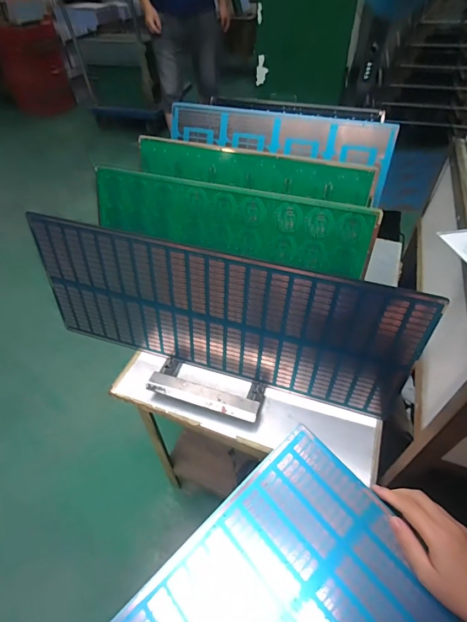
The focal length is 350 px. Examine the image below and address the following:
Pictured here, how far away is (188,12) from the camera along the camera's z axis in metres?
1.81

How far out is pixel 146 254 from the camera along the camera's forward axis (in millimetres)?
530

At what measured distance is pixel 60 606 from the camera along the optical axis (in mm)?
816

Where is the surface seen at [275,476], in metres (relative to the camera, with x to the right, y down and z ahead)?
(0.052, 0.208, 0.444)

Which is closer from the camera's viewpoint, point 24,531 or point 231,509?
point 231,509

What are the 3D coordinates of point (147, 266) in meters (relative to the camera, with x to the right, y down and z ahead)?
(-0.133, -0.069, 0.543)

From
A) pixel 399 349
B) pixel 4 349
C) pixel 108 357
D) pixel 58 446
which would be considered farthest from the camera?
pixel 4 349

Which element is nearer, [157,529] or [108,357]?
[157,529]

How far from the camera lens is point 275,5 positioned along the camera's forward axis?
5.754 ft

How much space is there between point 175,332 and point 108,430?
613 mm

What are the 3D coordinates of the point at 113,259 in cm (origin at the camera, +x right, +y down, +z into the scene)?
(-18.9, -8.2, 55.9)

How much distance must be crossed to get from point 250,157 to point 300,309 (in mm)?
279

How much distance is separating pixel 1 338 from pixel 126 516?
3.396ft

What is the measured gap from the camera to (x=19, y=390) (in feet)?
4.09

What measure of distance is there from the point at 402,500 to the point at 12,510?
96.5cm

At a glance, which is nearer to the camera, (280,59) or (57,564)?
(57,564)

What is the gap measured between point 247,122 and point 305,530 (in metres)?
0.69

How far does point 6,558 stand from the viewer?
2.793ft

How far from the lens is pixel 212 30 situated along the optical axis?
6.335 feet

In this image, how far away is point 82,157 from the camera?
90.80 inches

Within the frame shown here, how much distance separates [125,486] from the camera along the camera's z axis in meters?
0.99

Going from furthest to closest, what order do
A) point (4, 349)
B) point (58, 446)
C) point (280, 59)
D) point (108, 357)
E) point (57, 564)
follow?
point (280, 59)
point (4, 349)
point (108, 357)
point (58, 446)
point (57, 564)

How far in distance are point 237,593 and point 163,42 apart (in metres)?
2.20
